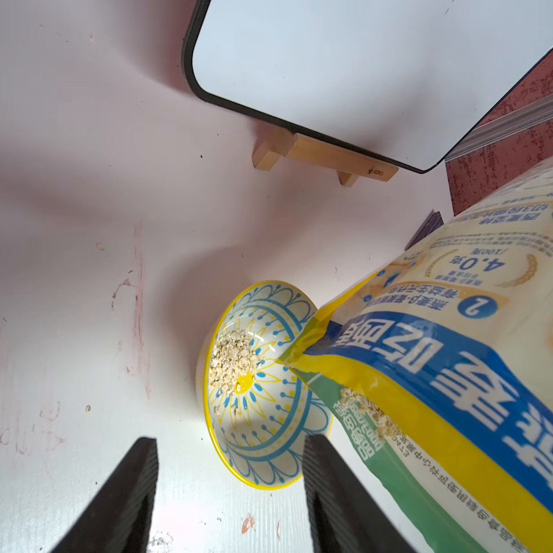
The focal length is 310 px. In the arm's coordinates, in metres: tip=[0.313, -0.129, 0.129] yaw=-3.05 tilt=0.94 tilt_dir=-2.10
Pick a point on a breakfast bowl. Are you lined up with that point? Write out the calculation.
Breakfast bowl: pixel (263, 409)
Spot straight below the gripper: (107, 406)
Gap right in the picture ≈ 0.112 m
Gap up in the picture ≈ -0.010 m
Picture right, in the arm's axes = (cos(yaw), sin(yaw)) = (cos(-3.05), sin(-3.05)) = (-0.996, -0.091)
Picture up, in the arm's axes = (-sin(yaw), cos(yaw)) = (0.091, -0.996)
Move = gap right * picture right + gap up * picture up = 0.112 * (-0.996, -0.091) + (-0.010) * (0.091, -0.996) = (-0.112, 0.000) m
New position = tip + move = (0.313, -0.129) + (-0.112, 0.000) = (0.201, -0.129) m
Distance to move = sqrt((-0.112)^2 + 0.000^2) = 0.112 m
Lined up (within 0.02 m)? 0.112 >= 0.02, so no
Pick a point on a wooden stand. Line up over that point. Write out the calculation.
Wooden stand: pixel (285, 144)
Spot straight below the gripper: (107, 406)
Gap right in the picture ≈ 0.113 m
Gap up in the picture ≈ 0.187 m
Picture right, in the arm's axes = (cos(yaw), sin(yaw)) = (cos(-3.05), sin(-3.05)) = (-0.996, -0.091)
Picture up, in the arm's axes = (-sin(yaw), cos(yaw)) = (0.091, -0.996)
Move = gap right * picture right + gap up * picture up = 0.113 * (-0.996, -0.091) + 0.187 * (0.091, -0.996) = (-0.096, -0.197) m
New position = tip + move = (0.313, -0.129) + (-0.096, -0.197) = (0.217, -0.326) m
Distance to move = sqrt((-0.096)^2 + (-0.197)^2) = 0.219 m
Lined up to begin with (within 0.02 m)? 0.219 >= 0.02, so no
